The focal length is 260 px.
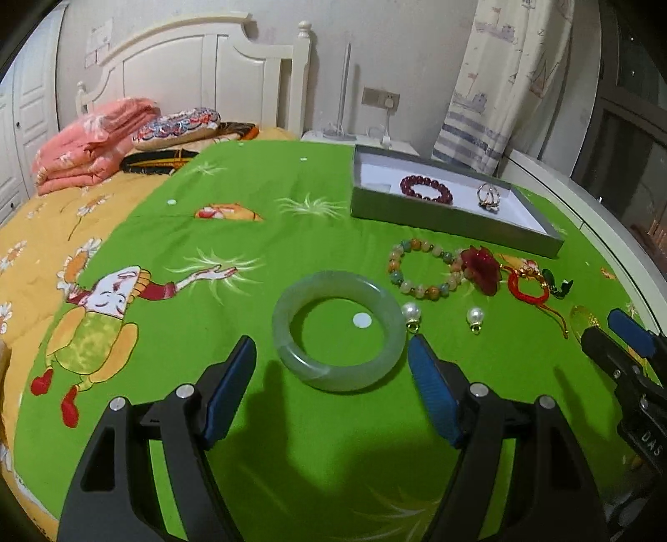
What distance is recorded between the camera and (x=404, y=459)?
0.102m

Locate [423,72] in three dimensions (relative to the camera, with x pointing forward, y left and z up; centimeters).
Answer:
(87.3, -42.7, 94.7)

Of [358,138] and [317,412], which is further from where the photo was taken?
[358,138]

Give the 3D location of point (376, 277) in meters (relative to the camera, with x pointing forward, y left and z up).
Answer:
(0.194, -0.033, -0.002)

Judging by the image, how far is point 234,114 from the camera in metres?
1.012

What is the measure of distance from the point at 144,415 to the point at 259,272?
5.26 inches

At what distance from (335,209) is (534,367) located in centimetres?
23.5

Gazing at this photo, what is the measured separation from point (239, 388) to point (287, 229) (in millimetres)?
159

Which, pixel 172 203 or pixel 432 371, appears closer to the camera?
pixel 432 371

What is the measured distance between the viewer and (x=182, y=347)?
0.436ft

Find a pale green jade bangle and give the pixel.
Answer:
[334, 378]

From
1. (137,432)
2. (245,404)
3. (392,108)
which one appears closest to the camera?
(137,432)

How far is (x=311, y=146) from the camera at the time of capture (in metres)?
0.419

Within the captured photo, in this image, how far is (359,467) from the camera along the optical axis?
0.099 meters

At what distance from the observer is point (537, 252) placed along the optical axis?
0.830 feet

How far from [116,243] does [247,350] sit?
210 mm

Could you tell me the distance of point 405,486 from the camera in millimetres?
91

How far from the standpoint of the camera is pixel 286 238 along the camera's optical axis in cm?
21.6
